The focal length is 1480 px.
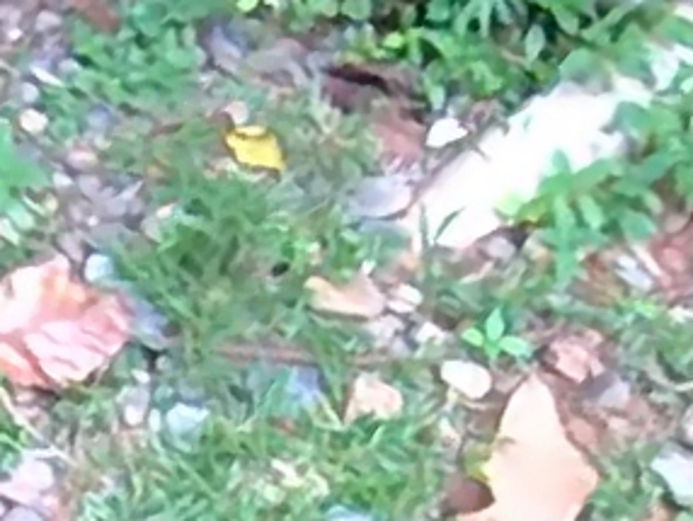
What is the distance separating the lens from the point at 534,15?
1.231 m

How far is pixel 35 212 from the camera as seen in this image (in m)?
1.091

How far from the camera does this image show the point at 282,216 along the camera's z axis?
1128mm

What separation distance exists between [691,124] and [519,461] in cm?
34.7

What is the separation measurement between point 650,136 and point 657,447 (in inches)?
10.35

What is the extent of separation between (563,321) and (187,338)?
11.34 inches

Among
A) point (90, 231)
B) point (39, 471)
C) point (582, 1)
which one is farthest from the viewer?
point (582, 1)

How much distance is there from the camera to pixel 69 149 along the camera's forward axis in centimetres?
113.9

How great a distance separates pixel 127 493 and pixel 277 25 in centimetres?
47.2

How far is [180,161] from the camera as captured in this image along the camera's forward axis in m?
1.141

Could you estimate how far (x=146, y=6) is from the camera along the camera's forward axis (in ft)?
3.972

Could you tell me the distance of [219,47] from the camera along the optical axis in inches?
49.89

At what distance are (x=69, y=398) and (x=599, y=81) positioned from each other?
51.2 cm

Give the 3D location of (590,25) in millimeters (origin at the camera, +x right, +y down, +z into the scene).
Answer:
(197, -191, 1220)

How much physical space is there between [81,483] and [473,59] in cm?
48.9

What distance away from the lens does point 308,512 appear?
3.238 feet

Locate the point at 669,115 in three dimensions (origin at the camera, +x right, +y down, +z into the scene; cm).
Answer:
(25.9, -11.7, 121.3)

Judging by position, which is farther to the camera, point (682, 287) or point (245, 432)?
point (682, 287)

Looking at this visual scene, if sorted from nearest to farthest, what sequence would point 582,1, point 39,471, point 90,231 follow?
1. point 39,471
2. point 90,231
3. point 582,1

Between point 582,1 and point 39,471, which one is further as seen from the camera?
point 582,1

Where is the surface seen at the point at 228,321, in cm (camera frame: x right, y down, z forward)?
(-8.4, 4.3, 105.2)

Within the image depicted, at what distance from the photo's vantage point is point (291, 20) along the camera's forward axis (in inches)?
49.90

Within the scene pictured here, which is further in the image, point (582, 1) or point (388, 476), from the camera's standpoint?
point (582, 1)
